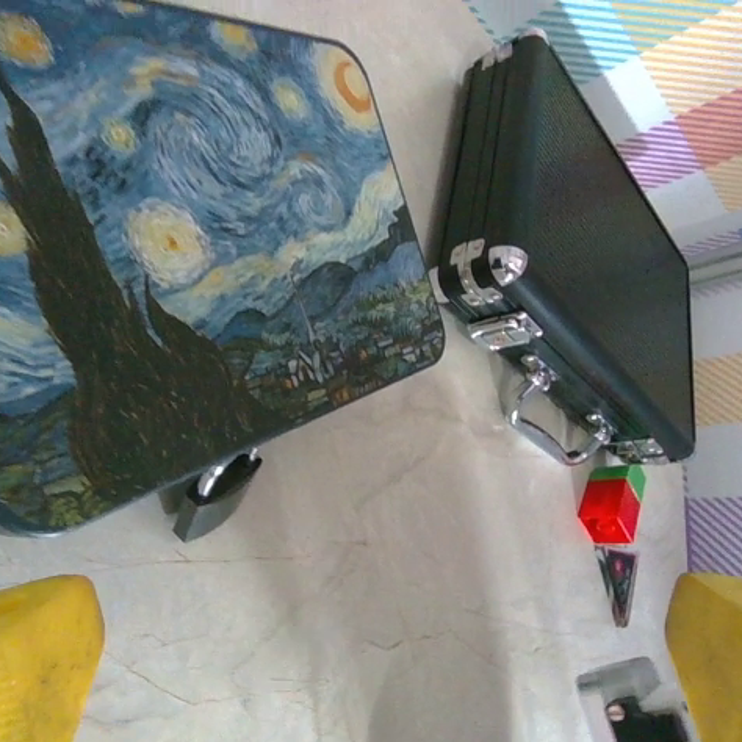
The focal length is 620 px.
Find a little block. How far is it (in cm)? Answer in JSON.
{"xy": [611, 504], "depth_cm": 46.3}
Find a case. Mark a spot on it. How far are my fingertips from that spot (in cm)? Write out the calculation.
Where the fingertips would meet: pixel (383, 610), depth: about 9.3 cm
Case: pixel (590, 251), depth: about 40.5 cm
Ahead = object depth - fingertip depth = 40.5 - 9.3 = 31.2 cm
Right of the fingertips: about 14.0 cm
Down from the fingertips: about -11.9 cm
Total distance = sqrt(ahead^2 + right^2 + down^2) = sqrt(31.2^2 + 14.0^2 + (-11.9)^2) = 36.2 cm
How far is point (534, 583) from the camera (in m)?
0.408
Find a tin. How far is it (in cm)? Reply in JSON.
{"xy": [169, 268], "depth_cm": 16.1}
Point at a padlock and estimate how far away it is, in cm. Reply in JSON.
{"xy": [215, 493], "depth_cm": 21.1}
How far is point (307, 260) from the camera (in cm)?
19.8
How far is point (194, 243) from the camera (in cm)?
16.8
